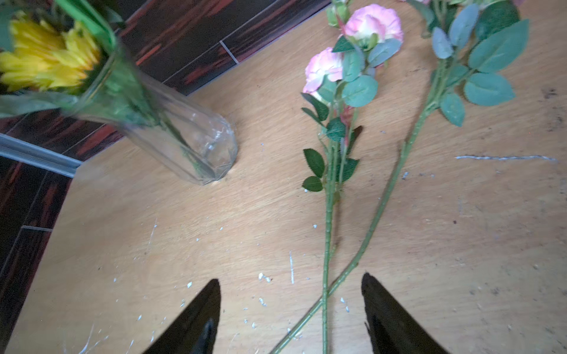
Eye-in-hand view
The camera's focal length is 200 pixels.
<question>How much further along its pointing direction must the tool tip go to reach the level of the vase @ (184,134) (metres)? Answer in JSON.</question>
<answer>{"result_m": 0.202}</answer>
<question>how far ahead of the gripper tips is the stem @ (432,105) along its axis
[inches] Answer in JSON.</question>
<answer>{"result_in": 6.1}</answer>
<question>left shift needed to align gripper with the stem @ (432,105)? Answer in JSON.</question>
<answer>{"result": false}</answer>
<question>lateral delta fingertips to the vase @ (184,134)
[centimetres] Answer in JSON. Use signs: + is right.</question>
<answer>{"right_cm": -14.3}</answer>
